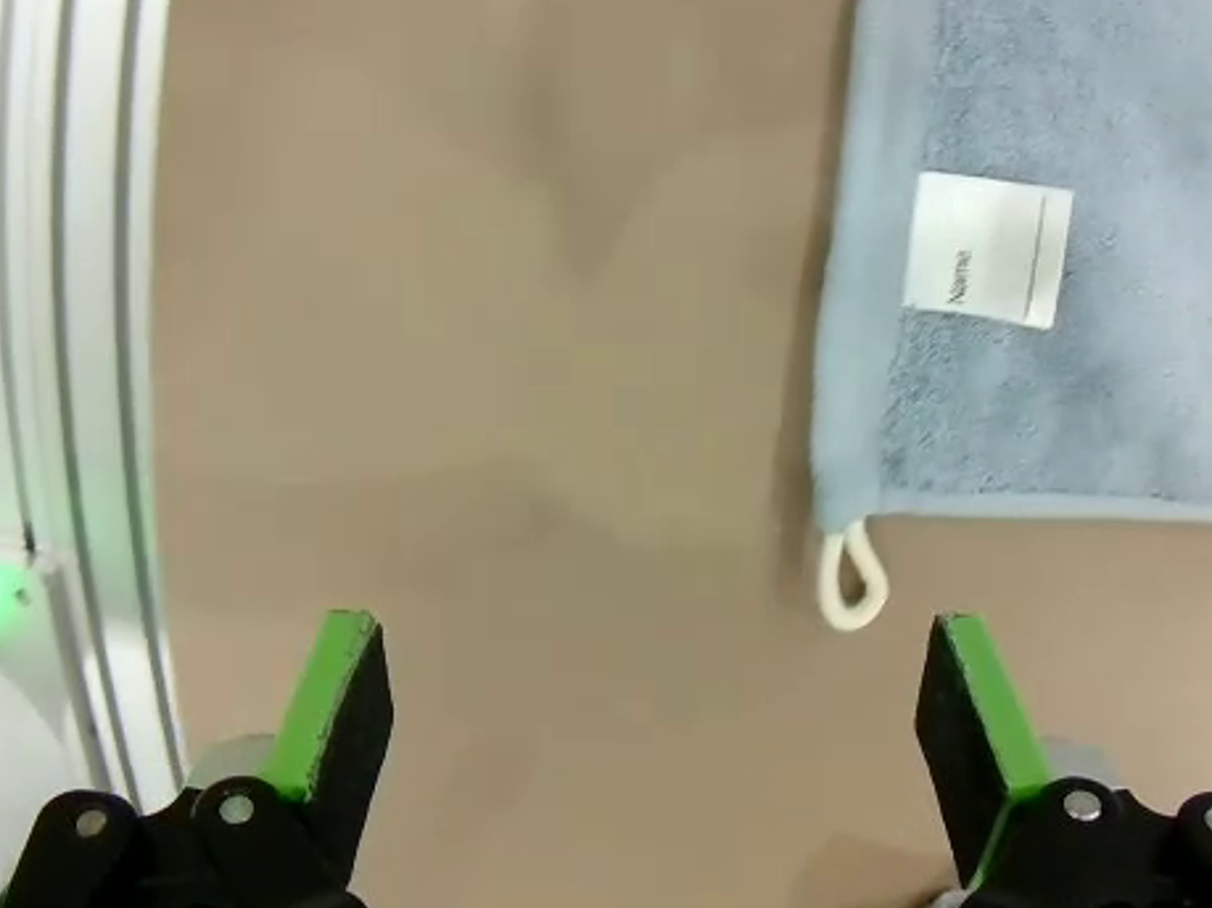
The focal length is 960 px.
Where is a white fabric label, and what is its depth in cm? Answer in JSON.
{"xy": [986, 249], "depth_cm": 20.8}
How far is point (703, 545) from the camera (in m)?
0.227
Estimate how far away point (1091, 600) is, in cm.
24.3
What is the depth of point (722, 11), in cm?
18.9
